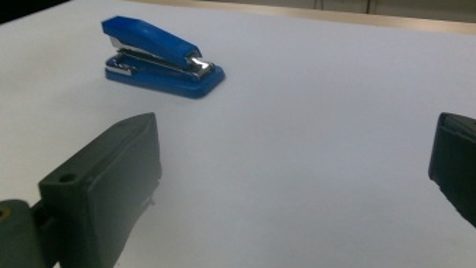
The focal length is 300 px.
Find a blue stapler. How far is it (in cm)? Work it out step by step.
Location: (157, 63)
Opposite edges: (154, 89), (167, 32)
Size in pixels = √((167 − 154)² + (89 − 32)²) = 58 px
Real size ≈ 5.8 cm
Distance = focal length × real size ÷ size in pixels = 300 × 5.8 ÷ 58 = 30.0 cm
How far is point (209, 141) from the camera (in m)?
0.230
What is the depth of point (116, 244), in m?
0.068
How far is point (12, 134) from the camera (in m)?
0.254
